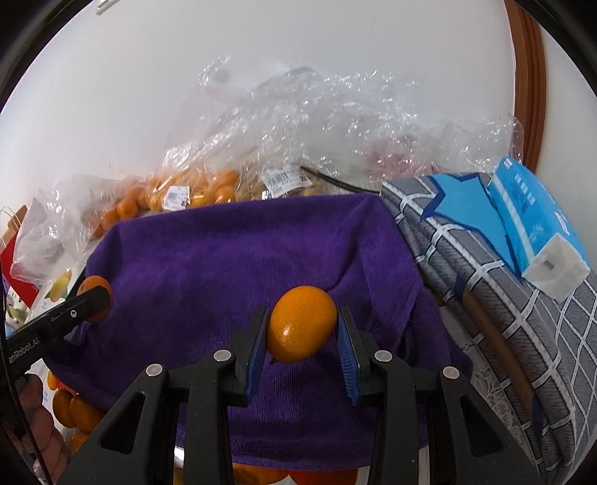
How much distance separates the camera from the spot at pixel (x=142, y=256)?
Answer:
8.8 inches
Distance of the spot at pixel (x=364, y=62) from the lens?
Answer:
9.9 inches
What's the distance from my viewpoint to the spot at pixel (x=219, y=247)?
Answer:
8.8 inches
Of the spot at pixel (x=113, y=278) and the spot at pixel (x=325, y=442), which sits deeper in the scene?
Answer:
the spot at pixel (x=113, y=278)
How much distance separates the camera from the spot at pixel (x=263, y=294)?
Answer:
6.9 inches
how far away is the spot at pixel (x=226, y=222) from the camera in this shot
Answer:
9.0 inches
